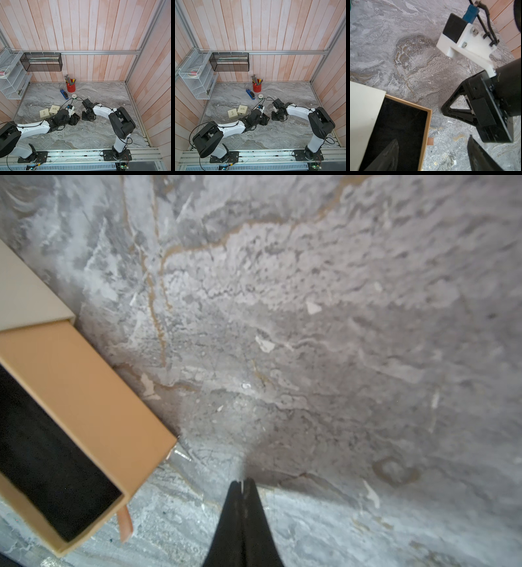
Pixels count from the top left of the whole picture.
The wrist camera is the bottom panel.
Operator: The spot at [314, 430] — depth? In centimetres, please. Answer in JSON.
Robot: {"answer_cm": 9}
Operator: If you stretched a string from the spot at [35, 329] straight to the open drawer located at [79, 392], how long would it be? In centimetres, please. Answer in JSON.
Robot: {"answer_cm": 3}
Operator: Of the spot at [147, 215] and the spot at [232, 469], is the latter farther from the camera? Answer in JSON.
Robot: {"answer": true}
Operator: Estimate how far from the lens the open drawer located at [79, 392] is. In centimetres, please. Answer in JSON.
Robot: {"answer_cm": 8}
Operator: Distance, the spot at [147, 215] to the spot at [232, 469]? In centimetres, please. Answer in JSON.
Robot: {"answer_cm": 10}
